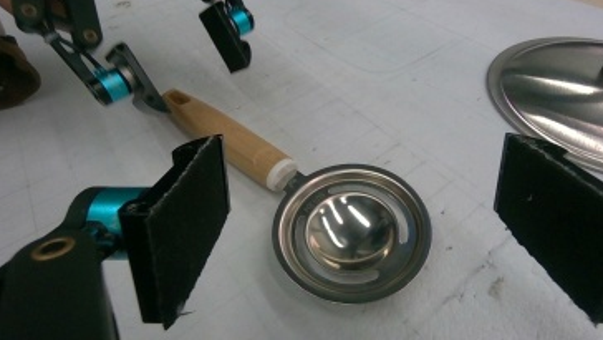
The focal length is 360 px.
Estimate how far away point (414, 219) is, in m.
0.168
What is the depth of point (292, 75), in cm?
27.7
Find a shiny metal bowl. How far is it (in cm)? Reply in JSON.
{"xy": [352, 229], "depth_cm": 16.8}
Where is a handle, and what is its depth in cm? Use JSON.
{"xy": [255, 156], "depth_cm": 19.0}
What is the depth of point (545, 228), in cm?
8.4
